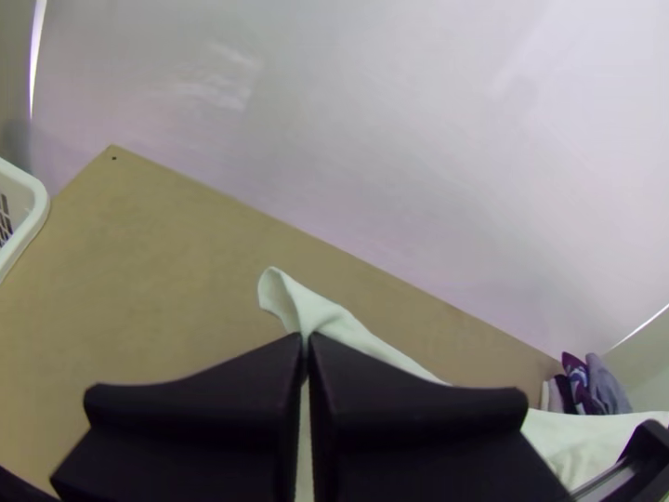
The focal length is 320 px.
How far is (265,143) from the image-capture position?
48.7cm

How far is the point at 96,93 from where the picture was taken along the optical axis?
417 mm

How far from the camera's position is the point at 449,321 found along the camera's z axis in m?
0.495

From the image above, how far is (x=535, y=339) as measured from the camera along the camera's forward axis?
78.9 centimetres

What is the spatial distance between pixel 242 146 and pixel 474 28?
0.404 m

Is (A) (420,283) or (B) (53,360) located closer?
(B) (53,360)

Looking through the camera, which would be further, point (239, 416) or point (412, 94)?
point (412, 94)

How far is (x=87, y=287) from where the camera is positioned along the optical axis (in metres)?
0.241

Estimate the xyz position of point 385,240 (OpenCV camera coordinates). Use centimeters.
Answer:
(9.6, -2.0, 60.1)

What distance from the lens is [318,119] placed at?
455 millimetres

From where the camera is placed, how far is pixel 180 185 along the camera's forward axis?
381 mm

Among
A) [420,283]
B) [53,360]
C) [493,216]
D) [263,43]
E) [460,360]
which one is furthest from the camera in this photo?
[420,283]

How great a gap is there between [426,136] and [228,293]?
362mm

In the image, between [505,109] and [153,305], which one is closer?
[153,305]

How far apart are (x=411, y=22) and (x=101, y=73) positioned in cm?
51.7

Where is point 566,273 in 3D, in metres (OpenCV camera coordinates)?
(0.551, 0.050, 0.612)

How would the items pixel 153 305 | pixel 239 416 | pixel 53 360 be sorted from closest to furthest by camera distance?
pixel 239 416, pixel 53 360, pixel 153 305

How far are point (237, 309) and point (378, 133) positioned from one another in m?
0.325

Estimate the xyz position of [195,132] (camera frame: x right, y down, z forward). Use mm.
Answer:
(-229, -202, 477)

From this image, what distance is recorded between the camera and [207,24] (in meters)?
0.352

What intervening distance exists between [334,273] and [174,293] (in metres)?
0.208

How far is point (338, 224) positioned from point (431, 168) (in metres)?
0.196

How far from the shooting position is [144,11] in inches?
12.80
